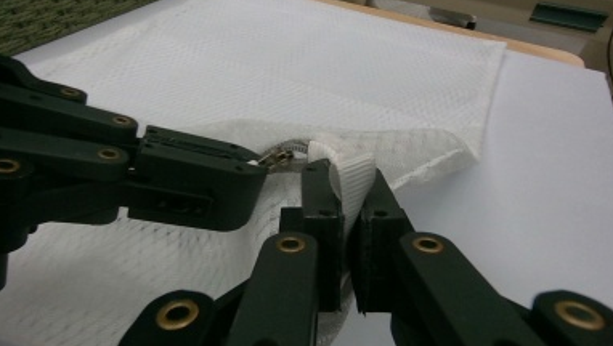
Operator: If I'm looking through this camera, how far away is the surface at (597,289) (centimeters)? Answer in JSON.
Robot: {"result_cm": 18.8}
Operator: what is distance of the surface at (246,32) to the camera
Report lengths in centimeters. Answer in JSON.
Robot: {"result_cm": 39.8}
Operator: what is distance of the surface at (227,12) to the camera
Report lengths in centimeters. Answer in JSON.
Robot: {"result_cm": 43.8}
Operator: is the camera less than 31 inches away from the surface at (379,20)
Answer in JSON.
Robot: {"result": true}
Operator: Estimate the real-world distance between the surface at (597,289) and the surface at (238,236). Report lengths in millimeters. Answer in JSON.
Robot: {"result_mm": 197}
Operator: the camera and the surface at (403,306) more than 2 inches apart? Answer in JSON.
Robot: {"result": true}
